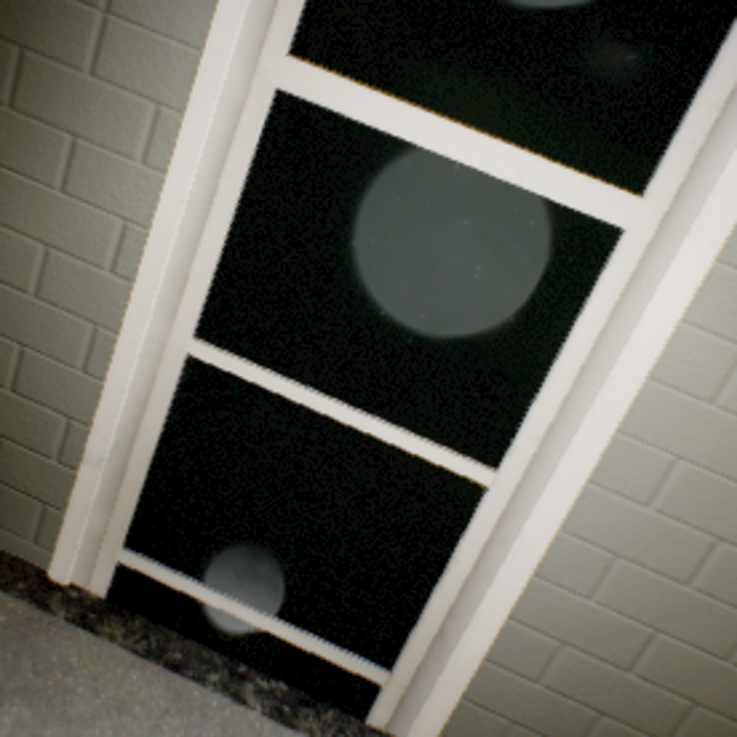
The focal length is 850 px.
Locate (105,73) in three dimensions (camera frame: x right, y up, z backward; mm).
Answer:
(-690, 775, -2130)

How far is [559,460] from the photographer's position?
234 cm

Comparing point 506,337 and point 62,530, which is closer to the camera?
point 506,337

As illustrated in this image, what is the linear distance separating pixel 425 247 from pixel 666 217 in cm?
62

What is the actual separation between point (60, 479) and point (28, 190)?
91cm

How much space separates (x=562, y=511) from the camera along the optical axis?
2383mm

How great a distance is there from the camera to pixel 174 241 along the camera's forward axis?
89.1 inches

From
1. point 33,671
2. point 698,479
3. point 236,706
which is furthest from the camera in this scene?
point 236,706

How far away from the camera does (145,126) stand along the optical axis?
2.17 m

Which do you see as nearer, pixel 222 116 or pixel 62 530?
pixel 222 116

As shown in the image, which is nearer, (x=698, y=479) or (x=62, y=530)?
(x=698, y=479)

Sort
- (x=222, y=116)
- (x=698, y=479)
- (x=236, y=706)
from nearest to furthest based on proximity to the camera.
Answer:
(x=222, y=116) → (x=698, y=479) → (x=236, y=706)

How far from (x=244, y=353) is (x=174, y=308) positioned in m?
0.25

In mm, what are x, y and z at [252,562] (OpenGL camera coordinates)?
(-398, -632, -2878)

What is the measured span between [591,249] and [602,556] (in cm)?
84

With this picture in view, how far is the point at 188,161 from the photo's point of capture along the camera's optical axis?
2.17 m

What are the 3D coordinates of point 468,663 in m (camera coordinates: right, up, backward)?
(0.28, -0.86, -2.63)

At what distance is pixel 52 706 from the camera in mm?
2394

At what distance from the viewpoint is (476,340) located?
2.46m

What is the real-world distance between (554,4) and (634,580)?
154 cm

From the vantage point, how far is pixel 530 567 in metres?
2.47

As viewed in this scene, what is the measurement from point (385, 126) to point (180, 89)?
0.55 meters

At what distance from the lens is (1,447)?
2.64m
